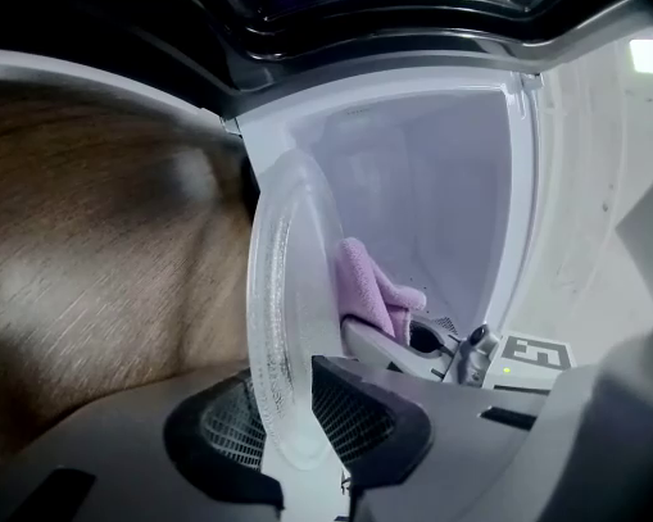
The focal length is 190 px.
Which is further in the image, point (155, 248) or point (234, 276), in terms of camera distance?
point (234, 276)

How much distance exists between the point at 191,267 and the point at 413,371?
16.1cm

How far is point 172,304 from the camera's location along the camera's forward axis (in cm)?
7.0

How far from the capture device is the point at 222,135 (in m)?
0.13

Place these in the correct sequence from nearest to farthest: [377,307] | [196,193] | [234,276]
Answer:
[196,193] < [234,276] < [377,307]

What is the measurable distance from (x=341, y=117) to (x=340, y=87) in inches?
7.87

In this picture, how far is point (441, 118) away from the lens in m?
0.21

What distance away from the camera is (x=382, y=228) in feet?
1.39

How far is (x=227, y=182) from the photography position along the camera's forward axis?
12.9 cm

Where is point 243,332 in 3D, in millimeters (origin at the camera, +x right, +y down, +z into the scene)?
(-58, 51, 123)

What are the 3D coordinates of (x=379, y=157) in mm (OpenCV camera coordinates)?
(108, -203, 357)

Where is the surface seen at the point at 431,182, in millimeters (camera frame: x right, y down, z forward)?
(186, -135, 314)

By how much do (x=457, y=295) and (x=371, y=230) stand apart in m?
0.22

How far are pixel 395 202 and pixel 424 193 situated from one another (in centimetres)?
6.3

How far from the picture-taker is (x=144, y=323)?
2.14 inches

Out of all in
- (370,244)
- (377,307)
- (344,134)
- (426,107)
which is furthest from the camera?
(370,244)

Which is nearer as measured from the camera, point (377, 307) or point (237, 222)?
point (237, 222)

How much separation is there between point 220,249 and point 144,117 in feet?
0.29

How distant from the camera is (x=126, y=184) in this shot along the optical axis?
5.1 centimetres

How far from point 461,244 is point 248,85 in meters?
0.33

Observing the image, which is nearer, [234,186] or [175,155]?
[175,155]

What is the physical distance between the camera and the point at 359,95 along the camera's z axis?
4.29 inches

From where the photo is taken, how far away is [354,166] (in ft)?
1.22
